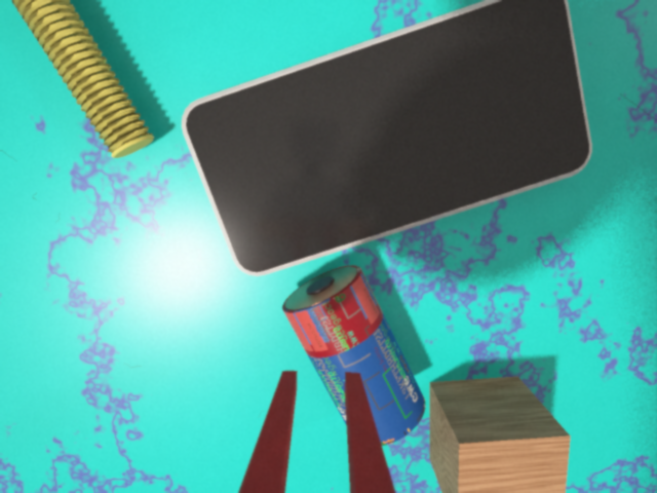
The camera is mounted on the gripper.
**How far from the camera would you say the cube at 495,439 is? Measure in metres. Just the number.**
0.149

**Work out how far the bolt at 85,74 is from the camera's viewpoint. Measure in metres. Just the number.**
0.136

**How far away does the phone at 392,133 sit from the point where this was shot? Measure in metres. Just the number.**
0.153

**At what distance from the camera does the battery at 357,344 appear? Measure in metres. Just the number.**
0.146

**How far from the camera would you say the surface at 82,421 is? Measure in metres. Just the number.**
0.185

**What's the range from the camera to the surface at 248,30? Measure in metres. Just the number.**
0.151

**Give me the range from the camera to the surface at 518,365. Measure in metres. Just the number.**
0.186

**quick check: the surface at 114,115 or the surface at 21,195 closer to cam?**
surface at 114,115

